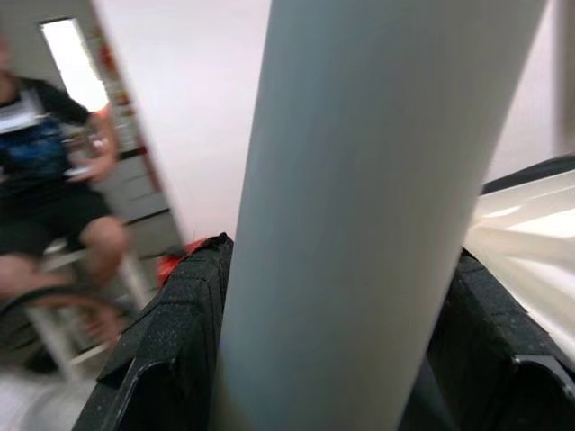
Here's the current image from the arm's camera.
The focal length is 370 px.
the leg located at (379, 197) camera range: 5.5 cm
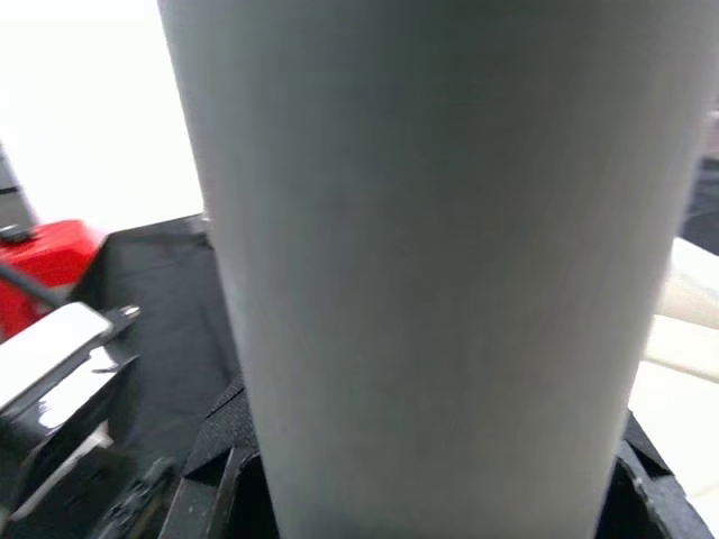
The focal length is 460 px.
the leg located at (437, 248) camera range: 4.1 cm
